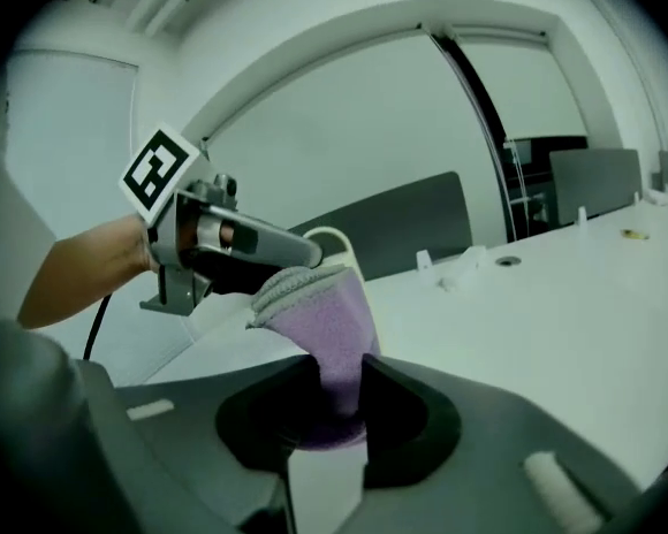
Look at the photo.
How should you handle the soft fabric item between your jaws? Keep a steady, gentle grip so it doesn't slip or get pulled out of shape.
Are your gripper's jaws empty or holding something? Holding something
Which sits closer to the camera, the spot at (470, 311) or the spot at (359, 348), in this frame? spot at (359, 348)
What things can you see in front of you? I can see a purple and grey cloth, a white table, dark desk dividers, a person's arm, and another gripper with a black and white marker.
